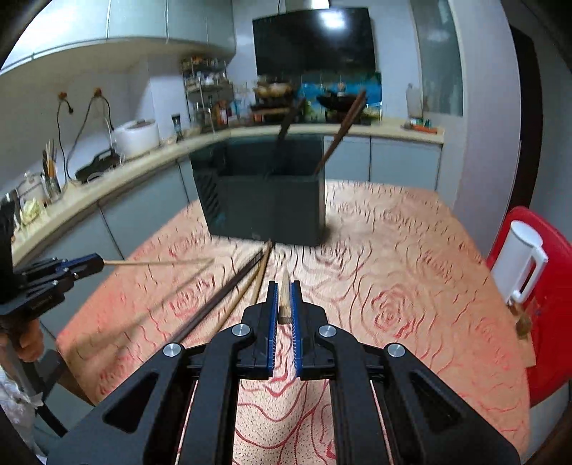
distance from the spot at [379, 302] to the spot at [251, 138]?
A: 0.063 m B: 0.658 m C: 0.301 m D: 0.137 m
C
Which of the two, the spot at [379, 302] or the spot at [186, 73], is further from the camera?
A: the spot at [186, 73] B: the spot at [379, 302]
A
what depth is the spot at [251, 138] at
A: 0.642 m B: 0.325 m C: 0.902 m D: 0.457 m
B
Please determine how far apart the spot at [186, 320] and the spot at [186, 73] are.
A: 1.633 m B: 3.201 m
A
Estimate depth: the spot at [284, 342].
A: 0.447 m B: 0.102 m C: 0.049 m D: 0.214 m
D
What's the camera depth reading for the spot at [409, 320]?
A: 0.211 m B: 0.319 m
A
